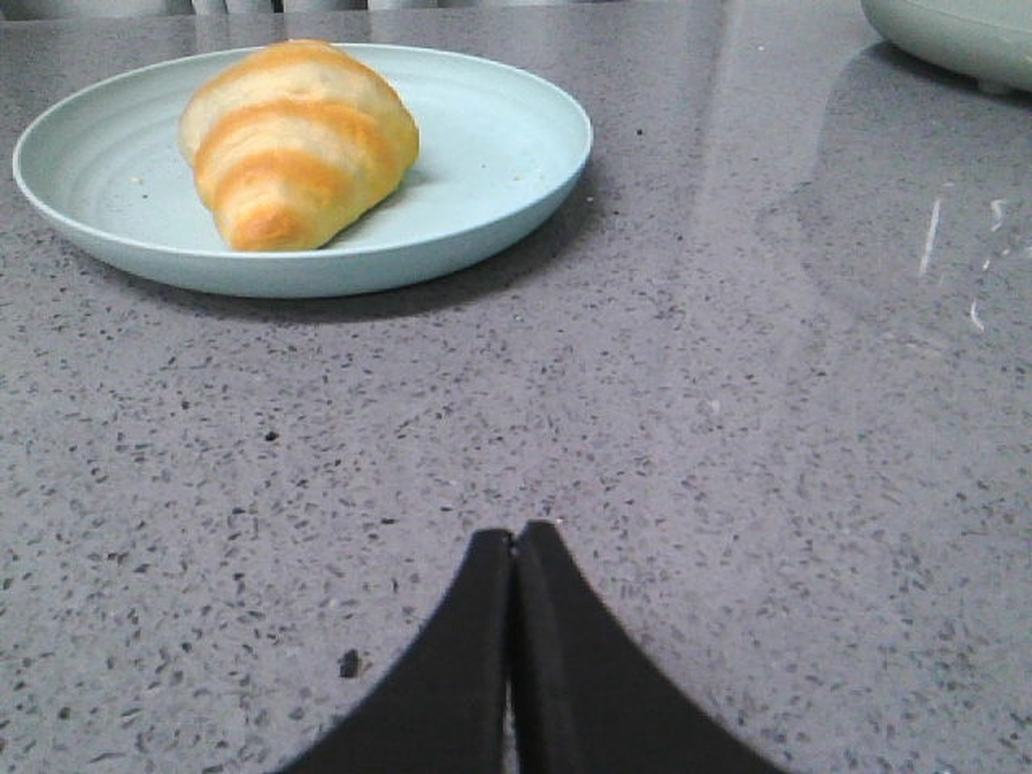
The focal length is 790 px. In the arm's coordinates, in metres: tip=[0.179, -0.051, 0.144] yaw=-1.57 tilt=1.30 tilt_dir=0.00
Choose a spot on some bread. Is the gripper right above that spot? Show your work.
Bread: pixel (295, 144)
Where the gripper would land: (531, 728)
Offset right in the picture ≈ -0.071 m
Offset up in the picture ≈ 0.175 m
Picture right, in the arm's axes = (cos(yaw), sin(yaw)) = (cos(-1.57), sin(-1.57)) = (0.001, -1.000)
Picture up, in the arm's axes = (-sin(yaw), cos(yaw)) = (1.000, 0.001)
Move = offset right · picture right + offset up · picture up = -0.071 · (0.001, -1.000) + 0.175 · (1.000, 0.001) = (0.175, 0.071) m
New position = tip + move = (0.179, -0.051) + (0.175, 0.071) = (0.354, 0.020) m
Distance to move = √(0.175² + 0.071²) = 0.189 m
Lined up (within 0.02 m)? 0.189 ≥ 0.02, so no
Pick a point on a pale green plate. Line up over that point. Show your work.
Pale green plate: pixel (484, 194)
Where the gripper would land: (531, 728)
Offset right in the picture ≈ -0.012 m
Offset up in the picture ≈ 0.210 m
Picture right, in the arm's axes = (cos(yaw), sin(yaw)) = (cos(-1.57), sin(-1.57)) = (0.001, -1.000)
Picture up, in the arm's axes = (-sin(yaw), cos(yaw)) = (1.000, 0.001)
Move = offset right · picture right + offset up · picture up = -0.012 · (0.001, -1.000) + 0.210 · (1.000, 0.001) = (0.210, 0.012) m
New position = tip + move = (0.179, -0.051) + (0.210, 0.012) = (0.389, -0.039) m
Distance to move = √(0.210² + 0.012²) = 0.210 m
Lined up to begin with (within 0.02 m)? 0.210 ≥ 0.02, so no
